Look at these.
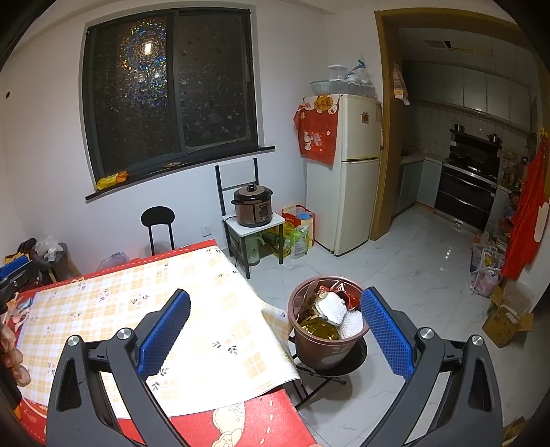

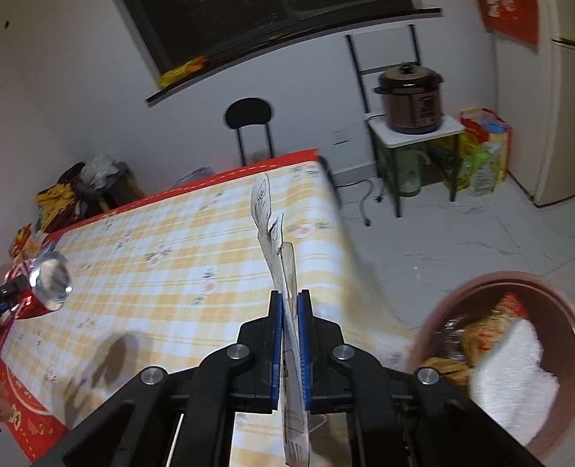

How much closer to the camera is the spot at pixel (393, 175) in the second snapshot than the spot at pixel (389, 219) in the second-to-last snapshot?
2.8 ft.
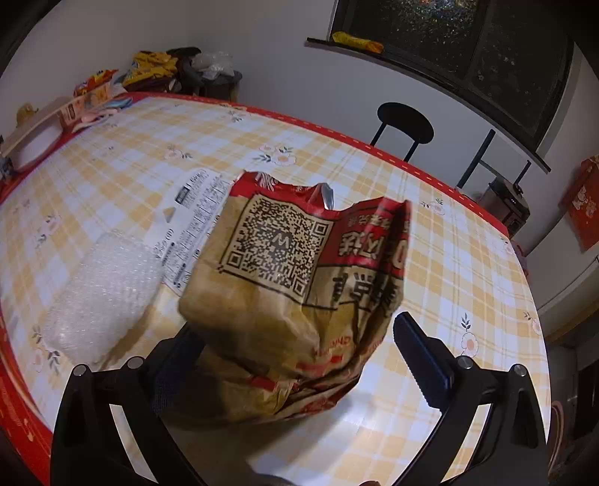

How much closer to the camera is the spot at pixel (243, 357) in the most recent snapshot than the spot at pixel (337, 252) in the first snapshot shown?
5.7 ft.
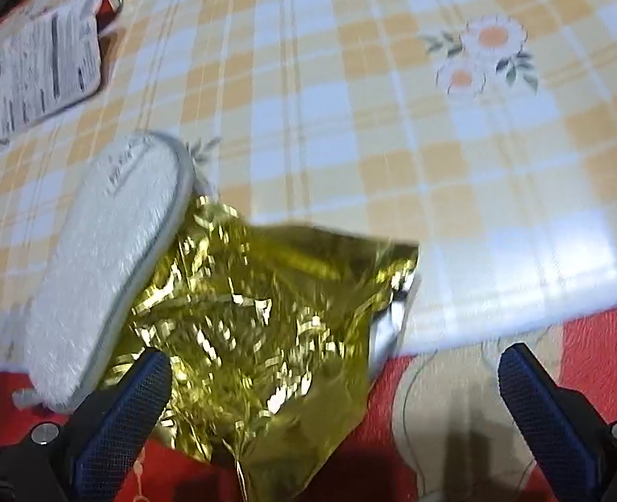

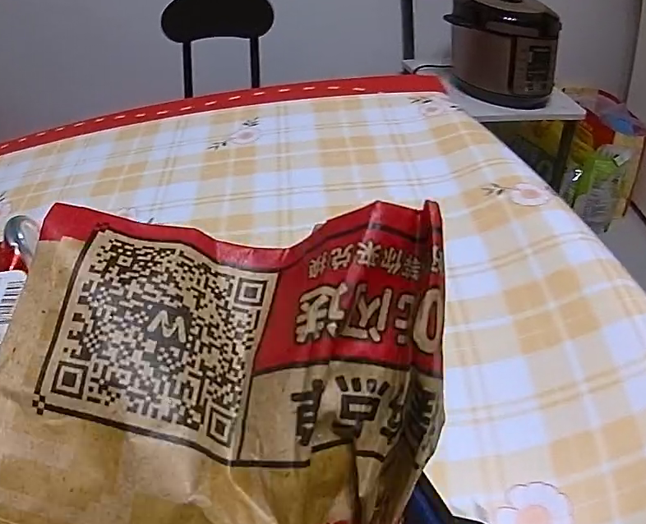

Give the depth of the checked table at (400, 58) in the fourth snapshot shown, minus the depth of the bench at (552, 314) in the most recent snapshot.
-0.2 ft.
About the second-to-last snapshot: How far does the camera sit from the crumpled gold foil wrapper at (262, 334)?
Approx. 0.5 ft.
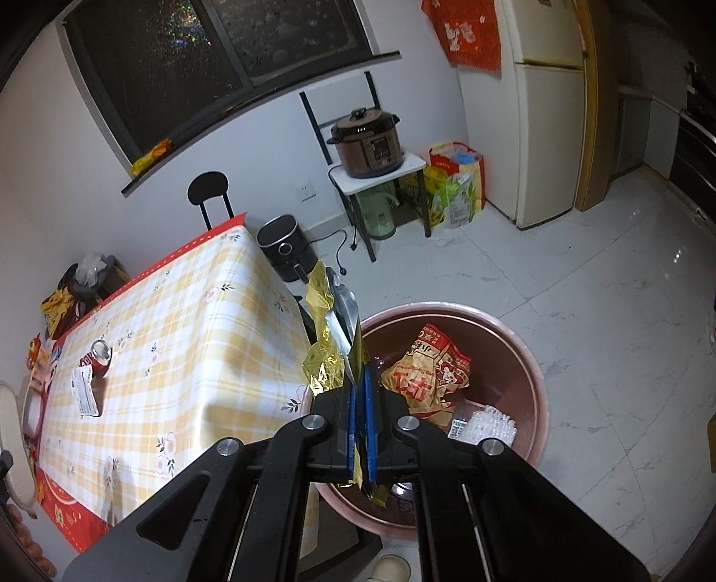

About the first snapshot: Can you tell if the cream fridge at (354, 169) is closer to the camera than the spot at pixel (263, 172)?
Yes.
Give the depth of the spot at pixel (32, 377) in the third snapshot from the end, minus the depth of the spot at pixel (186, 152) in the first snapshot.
-4.3 ft.
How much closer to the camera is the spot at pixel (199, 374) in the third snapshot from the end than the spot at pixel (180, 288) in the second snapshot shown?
0.9 ft.
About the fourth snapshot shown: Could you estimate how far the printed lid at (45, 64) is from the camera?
Approx. 0.9 ft.
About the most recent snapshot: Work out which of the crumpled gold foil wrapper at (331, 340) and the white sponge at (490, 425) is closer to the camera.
The crumpled gold foil wrapper.
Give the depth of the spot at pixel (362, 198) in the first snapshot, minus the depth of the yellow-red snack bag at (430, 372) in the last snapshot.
4.6 ft.
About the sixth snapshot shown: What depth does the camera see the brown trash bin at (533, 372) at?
Approx. 0.7 ft.
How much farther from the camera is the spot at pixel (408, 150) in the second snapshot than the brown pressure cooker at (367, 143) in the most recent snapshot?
0.9 ft.
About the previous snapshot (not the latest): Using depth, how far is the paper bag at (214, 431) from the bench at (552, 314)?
Approx. 0.8 ft.
